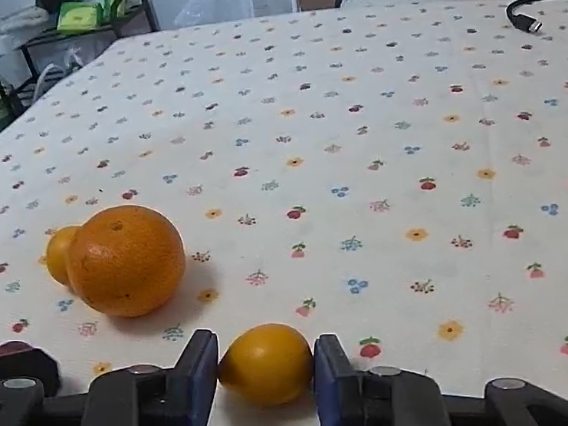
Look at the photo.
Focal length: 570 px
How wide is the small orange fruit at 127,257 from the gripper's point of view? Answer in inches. 1.7
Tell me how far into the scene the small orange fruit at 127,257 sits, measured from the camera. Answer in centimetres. 19.2
